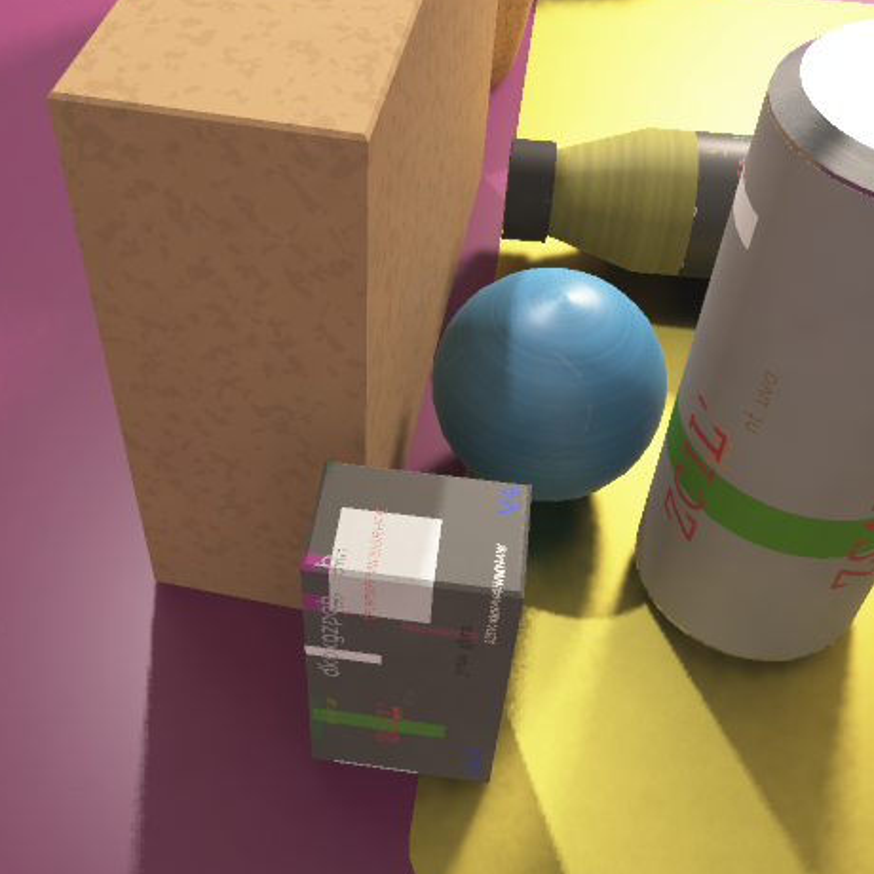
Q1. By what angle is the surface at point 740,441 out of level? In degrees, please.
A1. 90 deg

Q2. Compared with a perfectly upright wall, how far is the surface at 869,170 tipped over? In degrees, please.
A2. 45 deg

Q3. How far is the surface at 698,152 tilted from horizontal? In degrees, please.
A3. 10 deg

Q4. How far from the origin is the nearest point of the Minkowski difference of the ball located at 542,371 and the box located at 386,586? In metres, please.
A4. 0.04 m

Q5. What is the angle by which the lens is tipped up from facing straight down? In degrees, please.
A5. 41 deg

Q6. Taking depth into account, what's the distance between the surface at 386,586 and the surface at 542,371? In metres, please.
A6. 0.08 m

